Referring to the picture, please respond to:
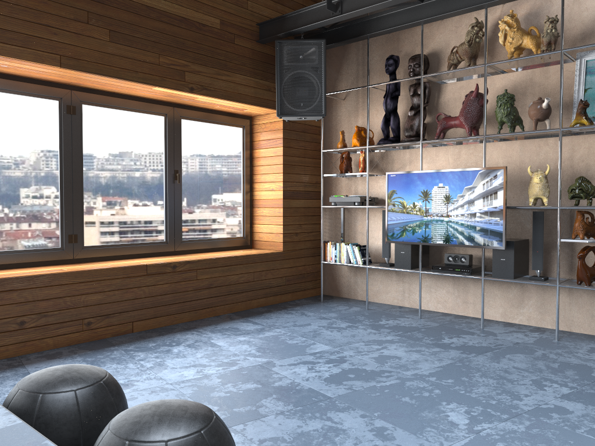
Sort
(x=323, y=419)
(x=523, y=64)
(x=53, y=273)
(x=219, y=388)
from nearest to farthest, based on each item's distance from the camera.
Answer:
(x=323, y=419) < (x=219, y=388) < (x=53, y=273) < (x=523, y=64)

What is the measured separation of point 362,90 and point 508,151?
1672mm

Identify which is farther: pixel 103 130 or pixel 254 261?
pixel 254 261

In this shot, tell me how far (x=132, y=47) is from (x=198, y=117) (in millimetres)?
1123

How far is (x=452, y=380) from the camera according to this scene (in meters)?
2.95

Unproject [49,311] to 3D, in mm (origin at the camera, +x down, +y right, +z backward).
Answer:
(621, -1716, -3568)

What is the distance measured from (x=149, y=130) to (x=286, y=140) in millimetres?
1376

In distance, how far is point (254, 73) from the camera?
4.94m

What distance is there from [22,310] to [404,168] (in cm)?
349

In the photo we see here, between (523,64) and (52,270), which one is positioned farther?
(523,64)

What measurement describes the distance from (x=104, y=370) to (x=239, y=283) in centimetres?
311

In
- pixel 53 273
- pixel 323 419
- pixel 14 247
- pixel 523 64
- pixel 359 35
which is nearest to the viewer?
pixel 323 419

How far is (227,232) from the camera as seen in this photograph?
5345mm

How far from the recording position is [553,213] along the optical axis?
4.16 m

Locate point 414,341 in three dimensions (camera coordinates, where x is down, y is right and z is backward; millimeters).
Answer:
(881, 856, -3785)

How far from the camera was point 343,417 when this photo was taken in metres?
2.43

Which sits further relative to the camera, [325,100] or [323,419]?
[325,100]

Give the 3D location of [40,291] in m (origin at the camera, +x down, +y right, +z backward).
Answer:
(0.47, -1.75, -3.52)

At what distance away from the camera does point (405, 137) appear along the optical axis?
16.5 ft

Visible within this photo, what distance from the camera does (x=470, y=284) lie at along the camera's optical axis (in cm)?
464

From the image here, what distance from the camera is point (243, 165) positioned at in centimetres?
548

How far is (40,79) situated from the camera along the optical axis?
154 inches

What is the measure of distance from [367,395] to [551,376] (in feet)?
3.81
